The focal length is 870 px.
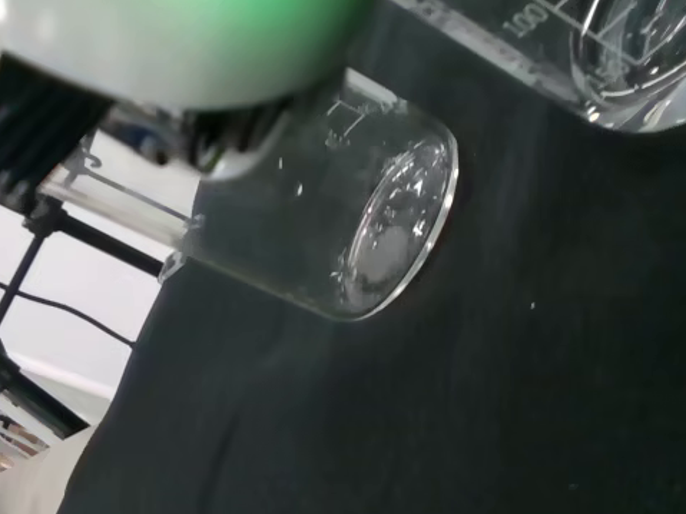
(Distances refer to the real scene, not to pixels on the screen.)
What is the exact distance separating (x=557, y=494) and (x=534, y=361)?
27 mm

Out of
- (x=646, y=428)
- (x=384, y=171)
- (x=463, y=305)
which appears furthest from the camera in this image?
(x=384, y=171)

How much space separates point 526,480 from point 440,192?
95 mm

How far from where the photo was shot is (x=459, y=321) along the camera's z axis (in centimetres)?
18.8

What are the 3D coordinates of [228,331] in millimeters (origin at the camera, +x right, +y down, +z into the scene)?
(-46, 30, 349)

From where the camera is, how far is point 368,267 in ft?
0.789

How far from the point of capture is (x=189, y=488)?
0.303 meters

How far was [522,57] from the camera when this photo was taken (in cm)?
14.6

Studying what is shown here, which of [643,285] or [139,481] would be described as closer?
[643,285]

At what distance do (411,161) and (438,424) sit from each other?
0.086 metres

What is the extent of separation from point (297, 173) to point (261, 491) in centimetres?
9.0

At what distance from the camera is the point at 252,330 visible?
320mm

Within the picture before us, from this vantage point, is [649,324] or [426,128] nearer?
[649,324]

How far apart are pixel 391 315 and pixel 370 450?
0.121 feet

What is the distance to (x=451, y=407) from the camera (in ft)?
0.578

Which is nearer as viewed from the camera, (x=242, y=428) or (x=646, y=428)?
(x=646, y=428)

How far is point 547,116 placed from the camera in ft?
0.633

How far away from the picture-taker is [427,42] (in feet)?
0.939

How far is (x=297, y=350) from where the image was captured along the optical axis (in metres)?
0.270

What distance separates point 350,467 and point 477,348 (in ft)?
0.157

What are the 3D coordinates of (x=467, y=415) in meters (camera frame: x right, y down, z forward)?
(0.024, 0.031, 0.170)

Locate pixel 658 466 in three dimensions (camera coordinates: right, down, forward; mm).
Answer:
(44, 29, 122)

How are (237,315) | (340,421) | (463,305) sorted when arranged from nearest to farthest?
(463,305), (340,421), (237,315)
